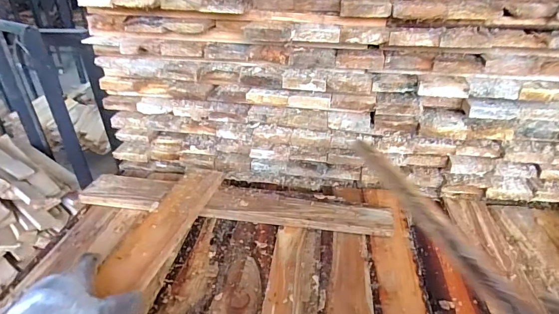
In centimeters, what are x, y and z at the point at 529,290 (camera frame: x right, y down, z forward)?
(34.6, 18.5, 50.6)

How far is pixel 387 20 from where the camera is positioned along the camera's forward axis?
22.42 inches

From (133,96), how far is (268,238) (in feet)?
1.28

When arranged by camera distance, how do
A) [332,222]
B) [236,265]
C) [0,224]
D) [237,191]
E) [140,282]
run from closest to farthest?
[140,282]
[236,265]
[332,222]
[237,191]
[0,224]

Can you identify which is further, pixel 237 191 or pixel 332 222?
pixel 237 191

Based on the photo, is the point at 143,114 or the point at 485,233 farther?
the point at 143,114

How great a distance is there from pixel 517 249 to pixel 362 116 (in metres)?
0.32

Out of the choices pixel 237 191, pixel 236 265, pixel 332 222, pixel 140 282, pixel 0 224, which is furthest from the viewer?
pixel 0 224

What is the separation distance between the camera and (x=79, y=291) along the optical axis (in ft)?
1.33

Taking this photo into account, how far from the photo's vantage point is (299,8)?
590 millimetres

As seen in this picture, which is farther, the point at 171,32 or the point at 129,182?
the point at 129,182

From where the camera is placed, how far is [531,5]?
0.51 m

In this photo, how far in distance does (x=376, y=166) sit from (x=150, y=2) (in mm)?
435

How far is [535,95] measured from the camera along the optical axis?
54.6 cm

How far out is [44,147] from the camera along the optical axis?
1.56m

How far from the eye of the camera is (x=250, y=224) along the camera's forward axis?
615 millimetres

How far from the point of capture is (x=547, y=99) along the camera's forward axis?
545 millimetres

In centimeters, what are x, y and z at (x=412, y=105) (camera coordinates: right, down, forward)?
(21.7, -8.4, 59.6)

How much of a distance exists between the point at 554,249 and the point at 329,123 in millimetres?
402

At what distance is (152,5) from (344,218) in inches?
18.20

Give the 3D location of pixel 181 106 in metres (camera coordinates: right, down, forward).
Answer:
(-0.181, -0.093, 0.678)

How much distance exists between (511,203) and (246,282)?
505 millimetres

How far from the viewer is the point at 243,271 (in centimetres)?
52.8
